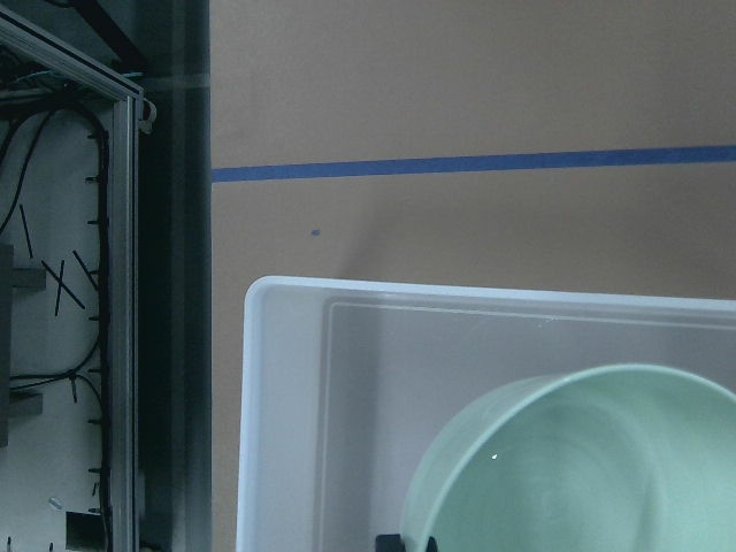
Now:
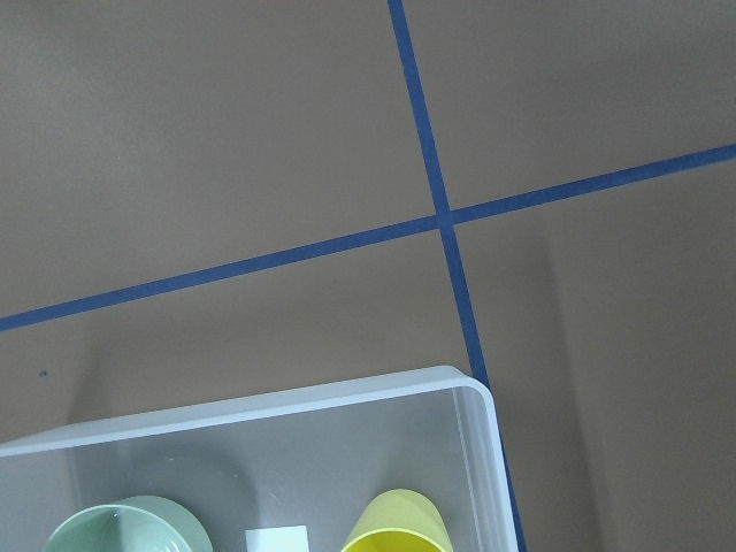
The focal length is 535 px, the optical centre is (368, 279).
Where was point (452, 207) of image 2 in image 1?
out of view
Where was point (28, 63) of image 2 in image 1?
out of view
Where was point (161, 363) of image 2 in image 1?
[452, 247]
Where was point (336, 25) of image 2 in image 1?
out of view
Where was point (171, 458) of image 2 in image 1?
[441, 352]
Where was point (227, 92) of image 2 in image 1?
out of view
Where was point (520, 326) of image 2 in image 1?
out of view
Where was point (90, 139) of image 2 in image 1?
out of view
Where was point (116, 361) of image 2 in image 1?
[401, 235]
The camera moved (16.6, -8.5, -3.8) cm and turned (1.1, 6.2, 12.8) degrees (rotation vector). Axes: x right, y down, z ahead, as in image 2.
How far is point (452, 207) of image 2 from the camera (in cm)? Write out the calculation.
Same point in image 1: out of view, so can't triangulate
Depth by eye ≈ 37.5 cm
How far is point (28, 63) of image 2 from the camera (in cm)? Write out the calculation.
Same point in image 1: out of view, so can't triangulate
Depth by eye ≈ 40.9 cm
